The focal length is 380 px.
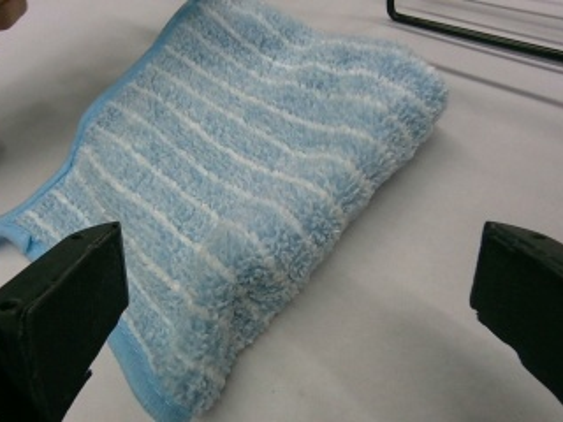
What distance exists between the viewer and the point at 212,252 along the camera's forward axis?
0.419 feet

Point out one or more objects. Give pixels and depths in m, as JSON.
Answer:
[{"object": "cloth", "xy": [243, 166], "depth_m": 0.155}]

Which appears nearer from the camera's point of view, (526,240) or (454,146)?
(526,240)

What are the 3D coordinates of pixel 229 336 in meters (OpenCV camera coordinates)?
(-0.017, 0.042, 0.126)

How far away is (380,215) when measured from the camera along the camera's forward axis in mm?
152

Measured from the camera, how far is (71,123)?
23.5 centimetres

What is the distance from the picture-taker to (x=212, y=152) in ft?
0.531

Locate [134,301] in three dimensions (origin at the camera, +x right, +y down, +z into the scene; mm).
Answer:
(-55, 34, 141)

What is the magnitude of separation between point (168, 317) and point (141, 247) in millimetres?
31

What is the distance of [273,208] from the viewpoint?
135 mm

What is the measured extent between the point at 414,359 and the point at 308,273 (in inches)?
1.67

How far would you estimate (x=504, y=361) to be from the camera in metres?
0.116

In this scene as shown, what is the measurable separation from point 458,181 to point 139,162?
13.4cm

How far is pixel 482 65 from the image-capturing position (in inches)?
7.35

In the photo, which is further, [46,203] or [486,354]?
[46,203]

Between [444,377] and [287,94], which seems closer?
[444,377]

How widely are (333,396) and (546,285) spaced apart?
7.2 cm

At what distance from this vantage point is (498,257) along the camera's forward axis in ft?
0.275
